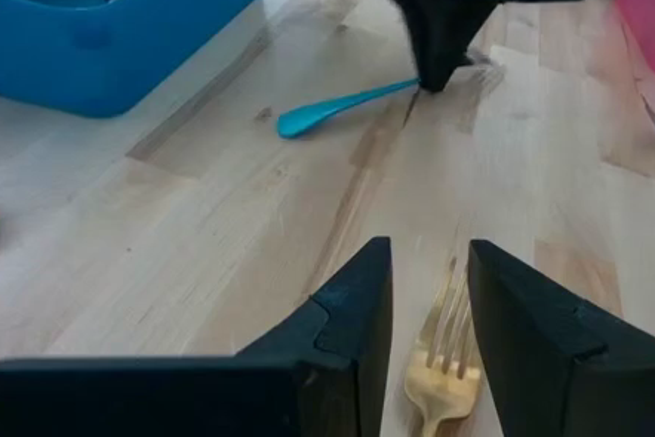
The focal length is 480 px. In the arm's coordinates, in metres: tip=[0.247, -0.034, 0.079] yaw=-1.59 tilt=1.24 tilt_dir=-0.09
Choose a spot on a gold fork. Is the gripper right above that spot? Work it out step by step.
Gold fork: pixel (442, 350)
Spot straight below the gripper: (365, 431)
Error right in the image ≈ 0.030 m
Error up in the image ≈ 0.035 m
Image right, in the arm's axes = (cos(yaw), sin(yaw)) = (cos(-1.59), sin(-1.59)) = (-0.019, -1.000)
Image up, in the arm's axes = (-sin(yaw), cos(yaw)) = (1.000, -0.019)
Move = error right × image right + error up × image up = 0.030 × (-0.019, -1.000) + 0.035 × (1.000, -0.019) = (0.034, -0.031) m
New position = tip + move = (0.247, -0.034) + (0.034, -0.031) = (0.281, -0.065) m
Distance to move = √(0.034² + (-0.031)²) = 0.046 m
Lined up (within 0.02 m)? 0.046 ≥ 0.02, so no
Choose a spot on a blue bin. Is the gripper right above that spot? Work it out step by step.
Blue bin: pixel (51, 28)
Spot straight below the gripper: (365, 431)
Error right in the image ≈ -0.167 m
Error up in the image ≈ 0.147 m
Image right, in the arm's axes = (cos(yaw), sin(yaw)) = (cos(-1.59), sin(-1.59)) = (-0.019, -1.000)
Image up, in the arm's axes = (-sin(yaw), cos(yaw)) = (1.000, -0.019)
Move = error right × image right + error up × image up = -0.167 × (-0.019, -1.000) + 0.147 × (1.000, -0.019) = (0.150, 0.164) m
New position = tip + move = (0.247, -0.034) + (0.150, 0.164) = (0.397, 0.130) m
Distance to move = √(0.150² + 0.164²) = 0.222 m
Lined up (within 0.02 m)? 0.222 ≥ 0.02, so no
